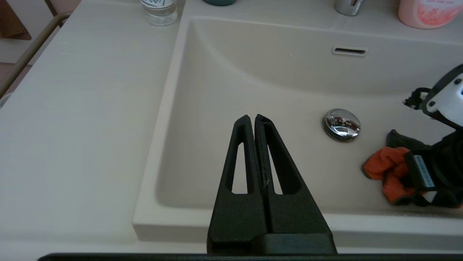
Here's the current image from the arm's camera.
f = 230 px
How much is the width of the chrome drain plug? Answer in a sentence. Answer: The span of the chrome drain plug from edge to edge is 7.0 cm.
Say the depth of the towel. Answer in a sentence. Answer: From the lens, the towel is about 37.4 cm away.
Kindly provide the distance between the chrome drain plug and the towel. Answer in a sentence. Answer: The distance separating the chrome drain plug and the towel is roughly 10.2 cm.
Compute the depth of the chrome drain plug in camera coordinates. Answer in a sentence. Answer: The chrome drain plug is at a depth of 43.2 cm.
